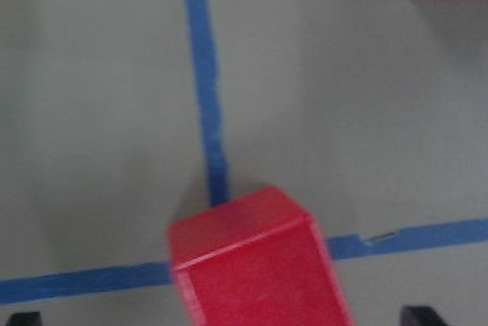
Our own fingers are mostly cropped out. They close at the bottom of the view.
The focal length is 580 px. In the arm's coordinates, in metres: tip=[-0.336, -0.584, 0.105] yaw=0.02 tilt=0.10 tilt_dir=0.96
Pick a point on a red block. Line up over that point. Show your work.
Red block: pixel (256, 279)
Where the gripper would land: (201, 277)
Gap right in the picture ≈ 0.019 m
Gap up in the picture ≈ -0.001 m
Picture right, in the arm's axes = (cos(yaw), sin(yaw)) = (cos(0.02), sin(0.02)) = (1.000, 0.020)
Picture up, in the arm's axes = (-sin(yaw), cos(yaw)) = (-0.020, 1.000)
Move = gap right × picture right + gap up × picture up = 0.019 × (1.000, 0.020) + (-0.001) × (-0.020, 1.000) = (0.019, -0.001) m
Goal = tip + move = (-0.336, -0.584) + (0.019, -0.001) = (-0.317, -0.585) m
Distance to move = √(0.019² + (-0.001)²) = 0.019 m
Lined up before moving (within 0.02 m)? 0.019 < 0.02, so yes
